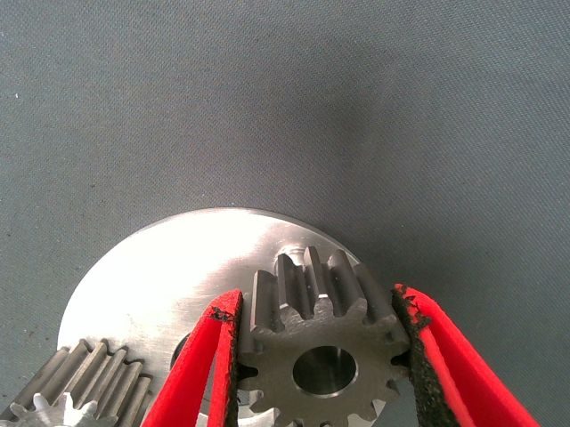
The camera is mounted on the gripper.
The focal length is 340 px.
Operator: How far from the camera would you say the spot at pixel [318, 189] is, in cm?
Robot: approximately 13.1 cm
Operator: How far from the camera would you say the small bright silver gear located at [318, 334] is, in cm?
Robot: approximately 7.7 cm
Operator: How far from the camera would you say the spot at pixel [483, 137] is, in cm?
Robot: approximately 13.0 cm
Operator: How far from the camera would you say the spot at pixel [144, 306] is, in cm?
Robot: approximately 13.2 cm
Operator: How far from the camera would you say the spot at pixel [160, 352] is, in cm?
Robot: approximately 13.7 cm
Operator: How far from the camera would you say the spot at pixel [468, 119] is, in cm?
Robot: approximately 12.8 cm
